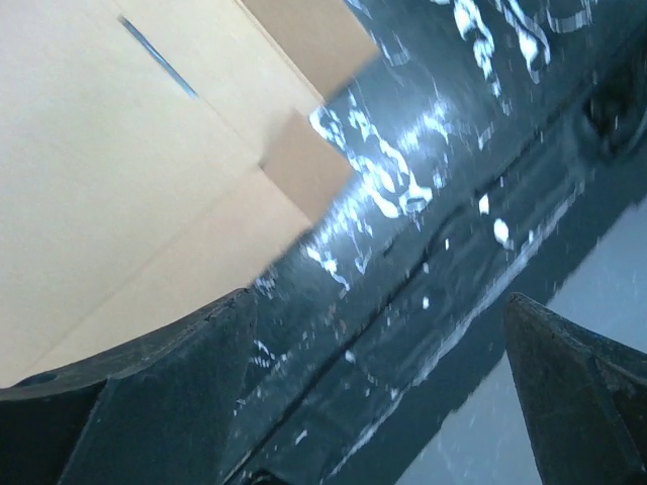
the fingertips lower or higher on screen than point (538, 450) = higher
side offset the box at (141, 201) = 16.2 centimetres left
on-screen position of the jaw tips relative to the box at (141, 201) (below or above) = below
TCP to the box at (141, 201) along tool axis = 12.9 centimetres
